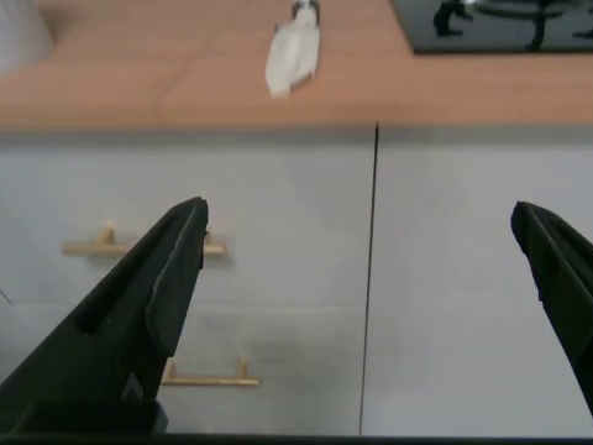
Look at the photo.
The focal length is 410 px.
camera to point (387, 276) distance pls
Reply in plain English. -> By my estimate, point (387, 276) is 45.5 cm from the camera.
What depth does the camera see point (289, 234) at? Reply in plain English. -> Point (289, 234) appears at a camera distance of 41.5 cm.
Which is at less depth: point (248, 236) or point (545, 116)? Reply in plain English. -> Depth-wise, of point (248, 236) and point (545, 116), the nearer is point (545, 116).
